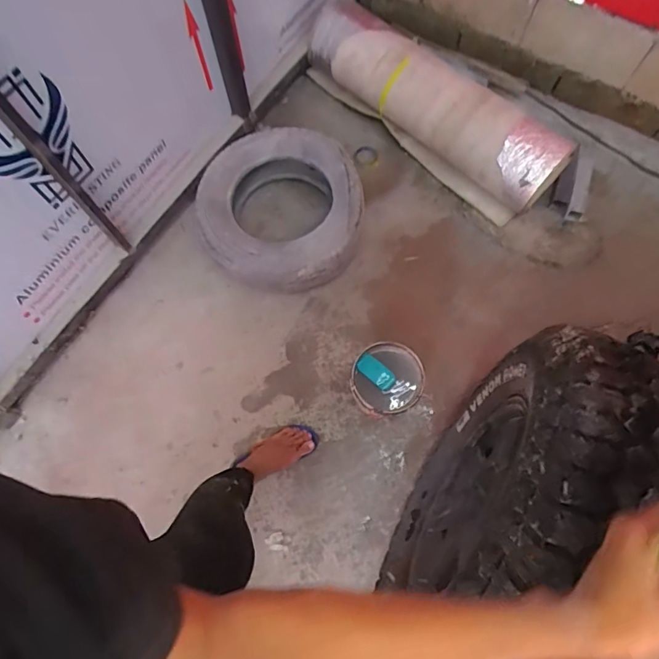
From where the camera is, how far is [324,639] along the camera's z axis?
0.34 metres

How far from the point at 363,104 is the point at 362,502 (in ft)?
4.79

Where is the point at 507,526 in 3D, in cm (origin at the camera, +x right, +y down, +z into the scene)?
(23.5, 26.0, 60.2)

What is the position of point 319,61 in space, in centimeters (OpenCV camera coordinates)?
(-3.8, -107.9, 183.7)

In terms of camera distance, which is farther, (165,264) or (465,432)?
(165,264)

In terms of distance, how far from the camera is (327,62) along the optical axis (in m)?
1.85

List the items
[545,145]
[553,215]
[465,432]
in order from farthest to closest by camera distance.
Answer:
[553,215] > [545,145] > [465,432]

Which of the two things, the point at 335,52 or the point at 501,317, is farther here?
the point at 335,52

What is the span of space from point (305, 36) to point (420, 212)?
85.0cm

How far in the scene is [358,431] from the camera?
4.830 ft

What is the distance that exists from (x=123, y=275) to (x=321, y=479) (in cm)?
93.5

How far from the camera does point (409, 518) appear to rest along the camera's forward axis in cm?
123.7

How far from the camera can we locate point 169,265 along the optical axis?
1.54 metres

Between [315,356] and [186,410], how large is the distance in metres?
0.45

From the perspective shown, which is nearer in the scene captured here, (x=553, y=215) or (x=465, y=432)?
(x=465, y=432)

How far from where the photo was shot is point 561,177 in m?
1.66

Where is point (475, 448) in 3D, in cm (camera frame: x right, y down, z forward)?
(36.8, 30.1, 115.0)

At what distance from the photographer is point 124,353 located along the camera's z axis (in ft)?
5.03

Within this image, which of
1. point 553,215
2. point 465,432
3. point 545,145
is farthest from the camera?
point 553,215

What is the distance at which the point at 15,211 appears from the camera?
3.734 feet

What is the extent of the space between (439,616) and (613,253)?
1615 millimetres

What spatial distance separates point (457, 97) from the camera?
1.54 m

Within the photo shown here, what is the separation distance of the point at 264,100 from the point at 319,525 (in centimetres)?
149.7
